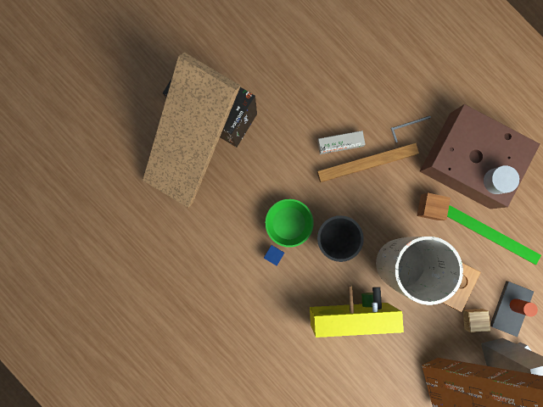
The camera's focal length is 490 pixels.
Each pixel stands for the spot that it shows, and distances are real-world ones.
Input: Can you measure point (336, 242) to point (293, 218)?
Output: 8.4 cm
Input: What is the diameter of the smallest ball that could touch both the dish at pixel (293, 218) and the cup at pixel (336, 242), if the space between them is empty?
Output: 1.1 cm
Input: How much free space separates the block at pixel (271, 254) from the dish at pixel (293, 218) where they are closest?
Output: 0.8 cm
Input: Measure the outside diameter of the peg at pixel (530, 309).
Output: 2.2 cm
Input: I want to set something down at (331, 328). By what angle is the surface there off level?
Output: 0 deg
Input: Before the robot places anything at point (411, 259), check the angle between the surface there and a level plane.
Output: 0 deg
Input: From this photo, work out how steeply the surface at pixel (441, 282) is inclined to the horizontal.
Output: 89 deg
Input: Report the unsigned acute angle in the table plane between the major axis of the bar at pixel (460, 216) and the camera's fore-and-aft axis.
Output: 65 deg
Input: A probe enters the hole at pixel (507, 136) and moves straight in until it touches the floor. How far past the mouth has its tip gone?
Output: 0.8 cm
